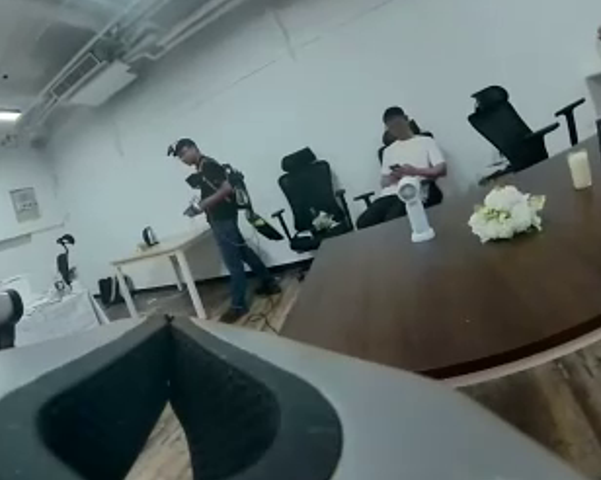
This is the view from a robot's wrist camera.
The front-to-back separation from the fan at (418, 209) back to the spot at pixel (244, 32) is 5.9 feet.
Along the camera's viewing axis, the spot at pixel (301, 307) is 2.6 feet out.
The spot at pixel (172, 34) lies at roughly 7.5 feet from the camera.
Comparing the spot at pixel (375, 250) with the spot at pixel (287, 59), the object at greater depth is the spot at pixel (287, 59).
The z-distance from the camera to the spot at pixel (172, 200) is 11.4 feet.
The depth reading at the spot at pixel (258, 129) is 9.9 feet.
